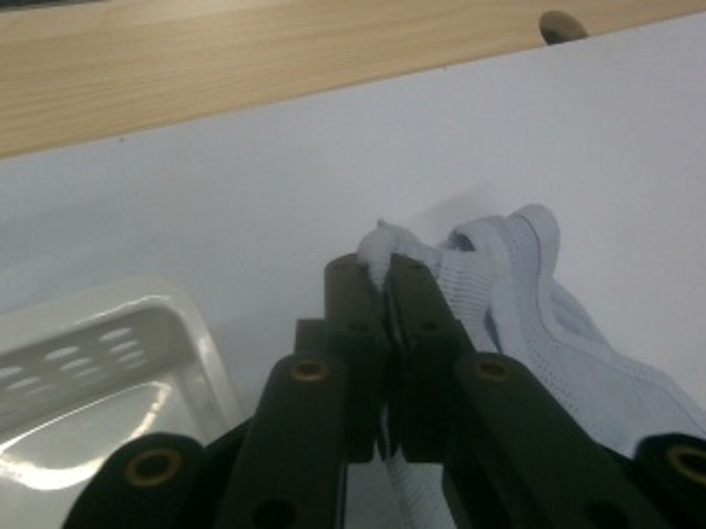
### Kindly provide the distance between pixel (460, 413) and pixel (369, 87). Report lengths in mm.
248

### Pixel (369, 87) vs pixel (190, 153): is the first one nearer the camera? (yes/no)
no

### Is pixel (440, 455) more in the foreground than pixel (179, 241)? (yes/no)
yes

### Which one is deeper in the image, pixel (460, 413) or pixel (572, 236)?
pixel (572, 236)

